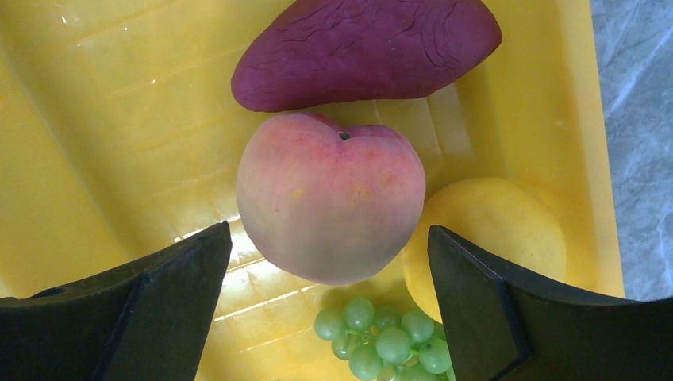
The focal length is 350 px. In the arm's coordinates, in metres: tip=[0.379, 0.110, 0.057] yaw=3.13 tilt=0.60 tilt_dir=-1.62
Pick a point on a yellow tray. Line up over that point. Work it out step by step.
Yellow tray: at (127, 128)
Spot straight below the gripper: (329, 232)
Error right in the image ≈ -0.104 m
Error up in the image ≈ 0.041 m
Image right, in the arm's axes = (cos(yaw), sin(yaw)) = (cos(3.13), sin(3.13)) = (-1.000, 0.012)
Image up, in the arm's axes = (-sin(yaw), cos(yaw)) = (-0.012, -1.000)
Move = error right × image right + error up × image up = -0.104 × (-1.000, 0.012) + 0.041 × (-0.012, -1.000) = (0.104, -0.042) m
Target = tip + move = (0.379, 0.110) + (0.104, -0.042) = (0.483, 0.068) m
Length of the move = √(0.104² + (-0.042)²) = 0.112 m
Lined up to begin with (within 0.02 m)? 0.112 ≥ 0.02, so no
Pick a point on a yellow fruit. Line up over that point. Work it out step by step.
Yellow fruit: at (484, 208)
Spot straight below the gripper: (329, 232)
Error right in the image ≈ 0.067 m
Error up in the image ≈ 0.011 m
Image right, in the arm's axes = (cos(yaw), sin(yaw)) = (cos(3.13), sin(3.13)) = (-1.000, 0.012)
Image up, in the arm's axes = (-sin(yaw), cos(yaw)) = (-0.012, -1.000)
Move = error right × image right + error up × image up = 0.067 × (-1.000, 0.012) + 0.011 × (-0.012, -1.000) = (-0.067, -0.010) m
Target = tip + move = (0.379, 0.110) + (-0.067, -0.010) = (0.312, 0.100) m
Length of the move = √((-0.067)² + (-0.010)²) = 0.068 m
Lined up to begin with (within 0.02 m)? 0.068 ≥ 0.02, so no
